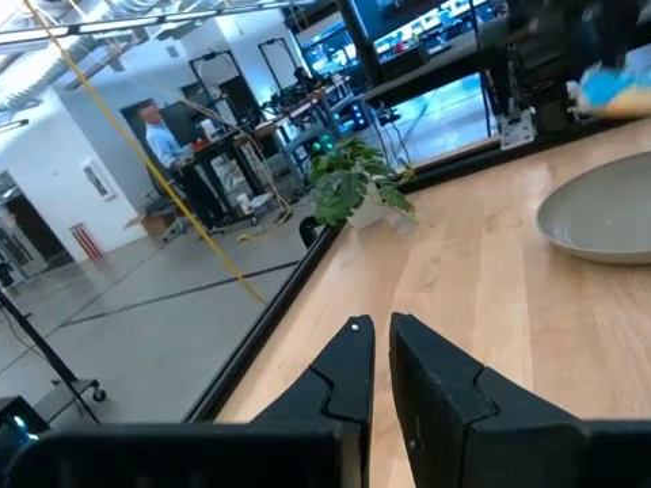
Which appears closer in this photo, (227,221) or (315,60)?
(315,60)

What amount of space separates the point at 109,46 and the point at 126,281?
8.566 feet

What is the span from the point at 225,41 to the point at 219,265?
264.2cm

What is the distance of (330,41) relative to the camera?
4352 millimetres

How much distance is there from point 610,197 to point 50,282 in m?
5.94

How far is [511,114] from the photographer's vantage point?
2.481 ft

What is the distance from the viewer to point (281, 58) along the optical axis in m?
4.59

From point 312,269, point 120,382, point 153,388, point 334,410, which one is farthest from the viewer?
point 120,382

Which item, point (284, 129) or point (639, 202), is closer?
point (639, 202)

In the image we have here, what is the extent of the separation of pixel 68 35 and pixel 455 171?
16.844 feet

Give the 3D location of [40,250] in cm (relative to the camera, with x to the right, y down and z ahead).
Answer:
(-340.4, 7.4, 528.0)

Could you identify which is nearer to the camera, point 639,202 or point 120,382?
point 639,202

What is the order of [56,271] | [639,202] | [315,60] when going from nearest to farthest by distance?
[639,202], [315,60], [56,271]

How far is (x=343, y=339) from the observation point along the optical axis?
88mm

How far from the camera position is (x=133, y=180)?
5471mm

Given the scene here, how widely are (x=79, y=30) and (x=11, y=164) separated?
173.1 centimetres

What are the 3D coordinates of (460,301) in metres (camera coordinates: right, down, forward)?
(0.133, 0.057, 0.428)

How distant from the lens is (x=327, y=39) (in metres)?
4.36

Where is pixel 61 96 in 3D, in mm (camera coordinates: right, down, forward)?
(-2994, -1671, 5035)

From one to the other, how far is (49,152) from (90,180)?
514mm

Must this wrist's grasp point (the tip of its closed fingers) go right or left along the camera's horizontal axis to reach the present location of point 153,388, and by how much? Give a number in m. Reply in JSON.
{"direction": "left", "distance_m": 0.962}

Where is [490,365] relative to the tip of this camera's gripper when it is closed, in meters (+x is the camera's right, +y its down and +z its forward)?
(0.115, 0.074, 0.226)

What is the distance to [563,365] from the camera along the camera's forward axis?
11.90 inches

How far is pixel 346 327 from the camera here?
9.3cm

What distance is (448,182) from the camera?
2.402ft

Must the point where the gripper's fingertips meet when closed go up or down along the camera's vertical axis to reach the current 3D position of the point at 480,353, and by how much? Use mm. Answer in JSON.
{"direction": "down", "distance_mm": 68}

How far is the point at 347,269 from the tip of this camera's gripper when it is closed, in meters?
0.51
